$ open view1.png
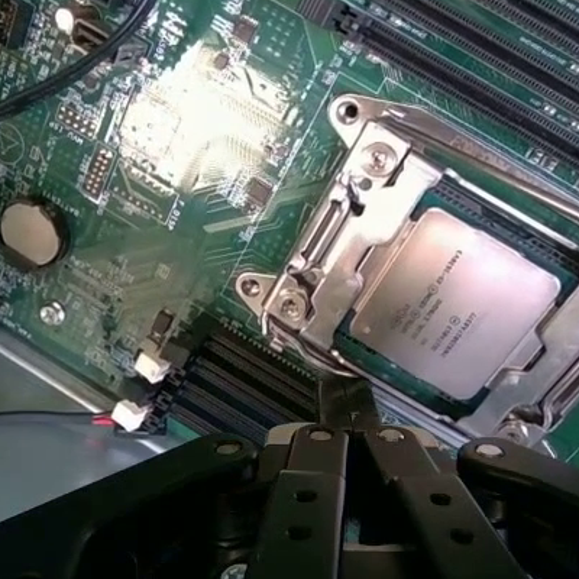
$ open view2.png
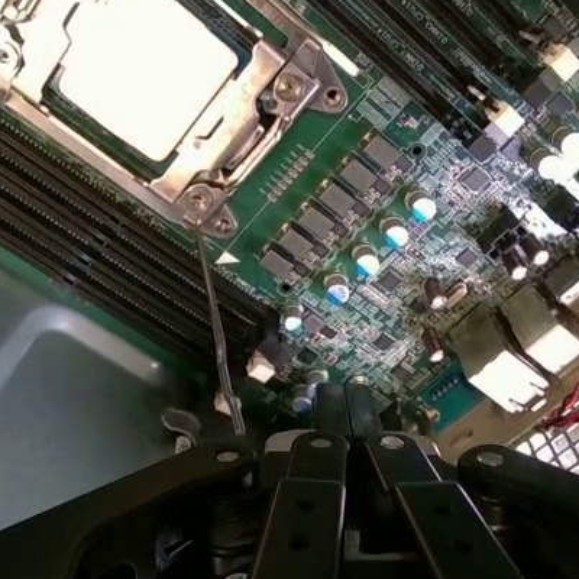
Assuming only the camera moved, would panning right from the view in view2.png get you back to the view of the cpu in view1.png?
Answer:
No
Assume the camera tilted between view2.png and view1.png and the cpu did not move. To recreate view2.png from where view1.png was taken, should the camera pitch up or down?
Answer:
Down
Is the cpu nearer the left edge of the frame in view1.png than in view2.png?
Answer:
No
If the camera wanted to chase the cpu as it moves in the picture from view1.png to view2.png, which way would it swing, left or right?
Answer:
Left
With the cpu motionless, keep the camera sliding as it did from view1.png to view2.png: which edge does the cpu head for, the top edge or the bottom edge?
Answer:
The top edge
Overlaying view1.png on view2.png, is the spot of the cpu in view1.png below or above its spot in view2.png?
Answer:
Below
